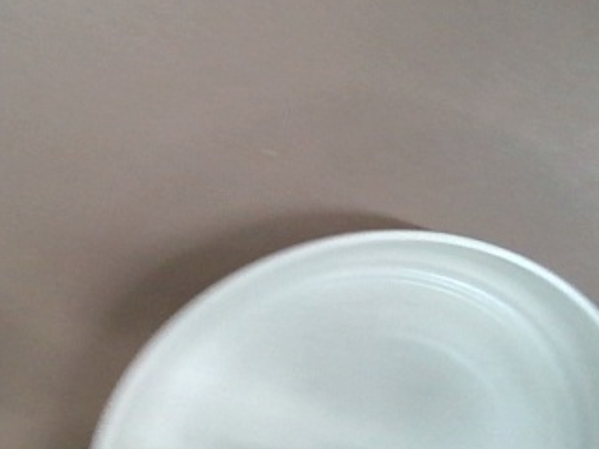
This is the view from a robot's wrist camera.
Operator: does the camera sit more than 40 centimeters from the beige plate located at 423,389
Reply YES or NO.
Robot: NO
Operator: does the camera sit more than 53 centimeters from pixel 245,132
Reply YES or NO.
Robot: NO
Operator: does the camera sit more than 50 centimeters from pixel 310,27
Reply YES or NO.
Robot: NO
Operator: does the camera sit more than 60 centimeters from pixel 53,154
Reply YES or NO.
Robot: NO
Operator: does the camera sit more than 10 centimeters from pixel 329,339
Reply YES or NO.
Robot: YES
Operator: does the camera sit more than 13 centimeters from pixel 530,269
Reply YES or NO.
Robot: YES
